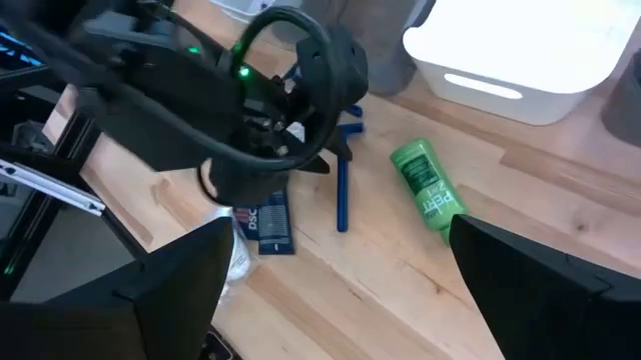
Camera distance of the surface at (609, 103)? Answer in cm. 25.9 cm.
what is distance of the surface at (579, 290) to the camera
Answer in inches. 2.4 in.
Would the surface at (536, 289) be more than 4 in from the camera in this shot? Nope.
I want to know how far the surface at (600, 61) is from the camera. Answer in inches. 7.9 in.
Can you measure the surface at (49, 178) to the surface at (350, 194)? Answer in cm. 48.3 cm.
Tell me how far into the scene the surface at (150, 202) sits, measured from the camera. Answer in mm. 469 mm.
